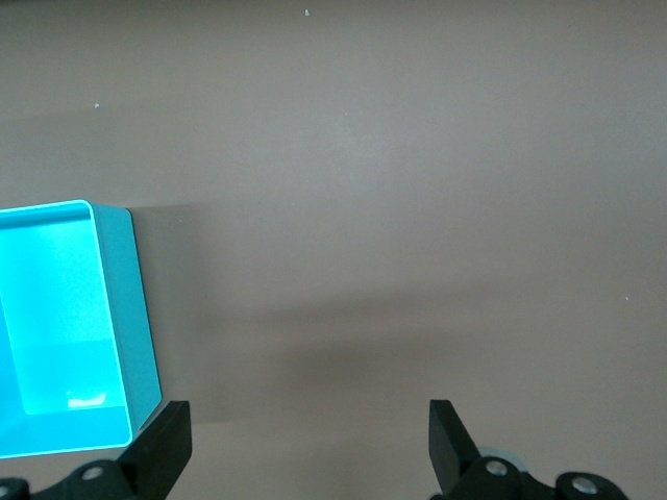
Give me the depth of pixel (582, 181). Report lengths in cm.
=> 56.0 centimetres
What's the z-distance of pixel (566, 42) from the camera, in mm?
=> 539 millimetres
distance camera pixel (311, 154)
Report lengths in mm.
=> 570 millimetres
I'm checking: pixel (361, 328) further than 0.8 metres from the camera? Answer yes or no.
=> no
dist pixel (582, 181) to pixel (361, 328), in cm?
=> 37.5 centimetres
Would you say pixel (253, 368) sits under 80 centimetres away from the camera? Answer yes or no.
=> yes
